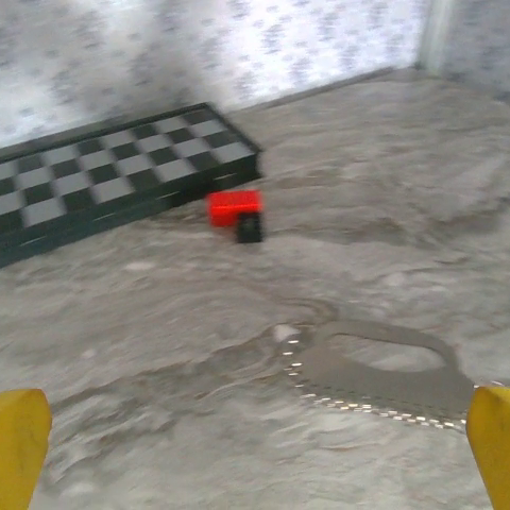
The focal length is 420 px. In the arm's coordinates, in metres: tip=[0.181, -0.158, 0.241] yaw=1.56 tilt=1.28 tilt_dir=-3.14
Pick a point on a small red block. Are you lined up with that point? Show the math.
Small red block: pixel (234, 209)
Where the gripper would land, going straight down: below the picture
Offset right in the picture ≈ -0.032 m
Offset up in the picture ≈ 0.346 m
Picture right, in the arm's axes = (cos(yaw), sin(yaw)) = (cos(1.56), sin(1.56)) = (0.011, 1.000)
Picture up, in the arm's axes = (-sin(yaw), cos(yaw)) = (-1.000, 0.011)
Move = offset right × picture right + offset up × picture up = -0.032 × (0.011, 1.000) + 0.346 × (-1.000, 0.011) = (-0.346, -0.028) m
Target = tip + move = (0.181, -0.158) + (-0.346, -0.028) = (-0.165, -0.186) m
Distance to move = √((-0.346)² + (-0.028)²) = 0.347 m
Lined up (within 0.02 m)? 0.347 ≥ 0.02, so no
